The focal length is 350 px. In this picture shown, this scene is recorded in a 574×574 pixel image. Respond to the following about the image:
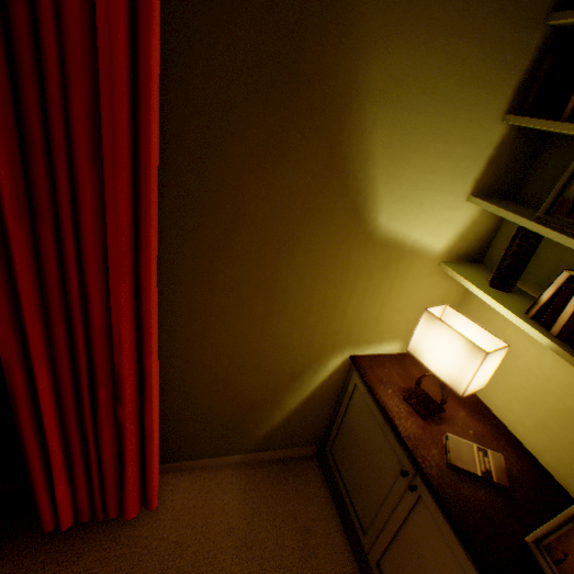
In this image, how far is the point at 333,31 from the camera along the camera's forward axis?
1024 mm

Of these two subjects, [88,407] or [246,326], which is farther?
[246,326]

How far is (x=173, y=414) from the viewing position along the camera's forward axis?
164 cm

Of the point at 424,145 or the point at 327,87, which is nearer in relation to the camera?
the point at 327,87

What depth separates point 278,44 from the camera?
100 centimetres

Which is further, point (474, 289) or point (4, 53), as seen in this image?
point (474, 289)

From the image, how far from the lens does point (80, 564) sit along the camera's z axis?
1.45 meters

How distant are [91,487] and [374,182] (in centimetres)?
170

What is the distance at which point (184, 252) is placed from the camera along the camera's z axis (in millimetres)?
1249

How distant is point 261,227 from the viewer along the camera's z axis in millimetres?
1280

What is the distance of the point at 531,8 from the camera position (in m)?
1.14

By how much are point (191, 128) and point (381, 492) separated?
5.25ft

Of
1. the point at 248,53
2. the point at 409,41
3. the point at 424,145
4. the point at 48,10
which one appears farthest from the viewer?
the point at 424,145

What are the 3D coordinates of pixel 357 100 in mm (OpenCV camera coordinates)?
(226, -605, 1141)

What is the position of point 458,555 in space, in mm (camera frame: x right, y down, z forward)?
(540, 850, 1120)

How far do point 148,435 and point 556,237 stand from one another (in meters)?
1.59

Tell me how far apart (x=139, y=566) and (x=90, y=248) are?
1397 mm

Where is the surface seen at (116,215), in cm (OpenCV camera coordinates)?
(-45, -19, 93)

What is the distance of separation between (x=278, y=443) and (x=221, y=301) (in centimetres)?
103

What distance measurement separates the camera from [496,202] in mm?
1422

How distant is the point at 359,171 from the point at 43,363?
1.23 m

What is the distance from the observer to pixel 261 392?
5.66ft

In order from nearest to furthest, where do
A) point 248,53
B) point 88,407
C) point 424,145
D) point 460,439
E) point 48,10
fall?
point 48,10 < point 248,53 < point 88,407 < point 424,145 < point 460,439
